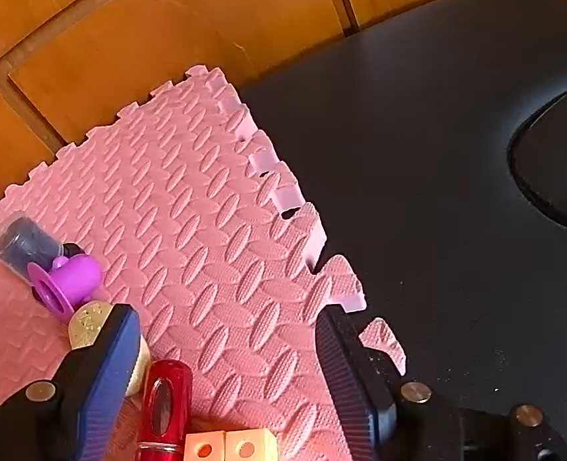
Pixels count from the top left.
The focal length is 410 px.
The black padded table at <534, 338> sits 19 centimetres from the camera.
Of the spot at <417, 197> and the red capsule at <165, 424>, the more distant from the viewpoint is the spot at <417, 197>.
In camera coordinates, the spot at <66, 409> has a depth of 7 centimetres.
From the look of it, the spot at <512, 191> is 24 centimetres from the camera.
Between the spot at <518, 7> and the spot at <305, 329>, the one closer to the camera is the spot at <305, 329>.
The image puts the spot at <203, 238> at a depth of 27 centimetres.
